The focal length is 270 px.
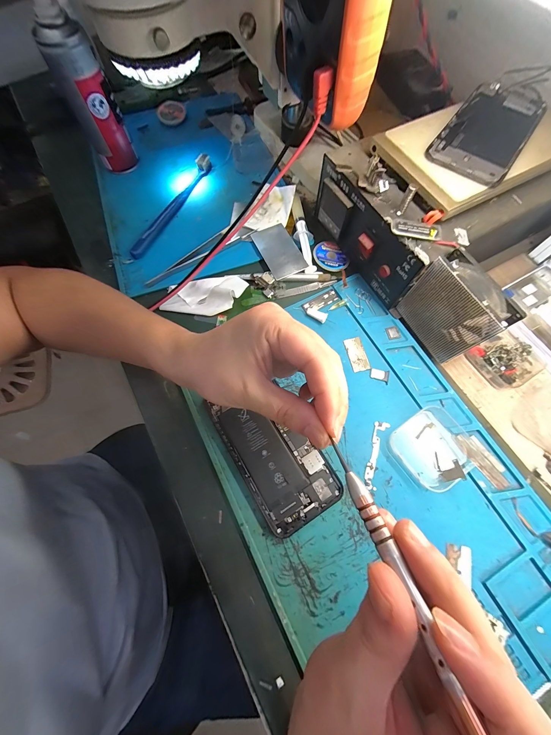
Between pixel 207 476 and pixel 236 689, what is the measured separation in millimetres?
361

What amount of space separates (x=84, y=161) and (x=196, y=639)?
0.69m

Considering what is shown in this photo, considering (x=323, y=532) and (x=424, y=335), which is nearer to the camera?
(x=323, y=532)

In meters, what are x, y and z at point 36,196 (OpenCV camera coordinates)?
(-0.607, -0.434, 0.675)

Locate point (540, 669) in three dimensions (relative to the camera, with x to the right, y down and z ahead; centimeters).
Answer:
(20.1, 22.9, 20.1)

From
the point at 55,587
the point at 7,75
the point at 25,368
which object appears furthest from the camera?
the point at 25,368

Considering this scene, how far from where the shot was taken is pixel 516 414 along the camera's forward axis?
10.75 inches

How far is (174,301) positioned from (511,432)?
1.278 feet

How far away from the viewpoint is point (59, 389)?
41.90 inches

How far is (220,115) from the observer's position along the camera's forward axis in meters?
0.42

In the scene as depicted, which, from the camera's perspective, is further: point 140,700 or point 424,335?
point 140,700

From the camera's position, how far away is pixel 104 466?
16.54 inches

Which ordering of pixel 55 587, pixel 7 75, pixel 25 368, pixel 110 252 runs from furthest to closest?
pixel 25 368
pixel 7 75
pixel 110 252
pixel 55 587

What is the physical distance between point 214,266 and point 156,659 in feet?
1.65

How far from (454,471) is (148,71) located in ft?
1.49

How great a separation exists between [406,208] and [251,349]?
0.672 ft

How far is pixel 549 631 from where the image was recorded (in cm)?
20.9

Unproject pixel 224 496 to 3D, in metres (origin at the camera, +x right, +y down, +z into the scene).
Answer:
(-0.047, 0.120, 0.245)

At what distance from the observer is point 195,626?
0.37 meters

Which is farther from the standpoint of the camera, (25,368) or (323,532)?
(25,368)

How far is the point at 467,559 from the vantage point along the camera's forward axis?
22.6cm

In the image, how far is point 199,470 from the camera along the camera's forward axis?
25.3 centimetres

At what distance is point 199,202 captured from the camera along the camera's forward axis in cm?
36.3
